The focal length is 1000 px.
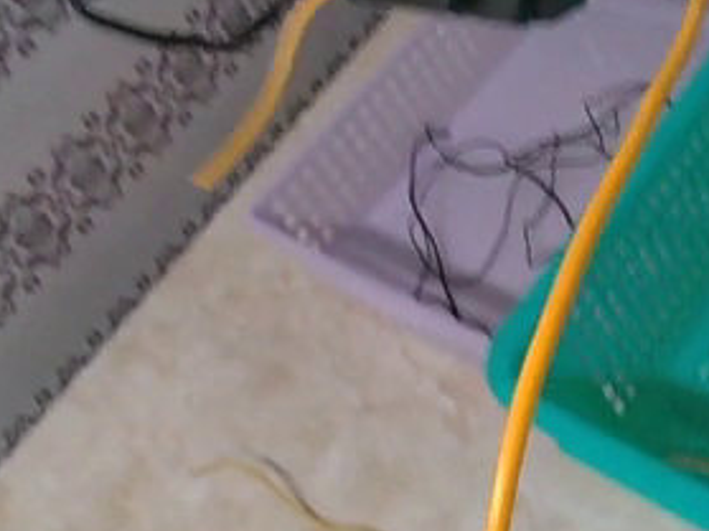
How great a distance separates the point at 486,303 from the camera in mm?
626

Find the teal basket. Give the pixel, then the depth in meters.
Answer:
(682, 184), 0.512 meters

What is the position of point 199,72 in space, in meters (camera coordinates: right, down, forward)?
(-0.126, -0.160, 0.845)

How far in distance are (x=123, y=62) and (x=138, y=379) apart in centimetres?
24.7

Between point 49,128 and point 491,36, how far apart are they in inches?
13.25

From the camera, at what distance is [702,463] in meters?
0.491

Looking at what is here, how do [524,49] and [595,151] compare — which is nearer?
[595,151]

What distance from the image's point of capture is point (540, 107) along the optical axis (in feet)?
2.347

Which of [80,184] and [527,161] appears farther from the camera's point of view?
[80,184]

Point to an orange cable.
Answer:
(689, 16)

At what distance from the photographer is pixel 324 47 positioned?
0.924 m

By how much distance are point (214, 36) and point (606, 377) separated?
0.484 meters

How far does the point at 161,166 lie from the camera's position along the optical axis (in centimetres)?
84.5

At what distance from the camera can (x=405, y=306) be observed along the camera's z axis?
54.7 cm

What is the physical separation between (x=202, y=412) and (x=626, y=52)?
0.392 meters

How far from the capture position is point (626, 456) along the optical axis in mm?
407

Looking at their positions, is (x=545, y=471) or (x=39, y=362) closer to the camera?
(x=545, y=471)

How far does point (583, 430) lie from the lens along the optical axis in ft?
1.386

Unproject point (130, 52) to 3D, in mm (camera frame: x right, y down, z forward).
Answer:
(-171, -166, 799)
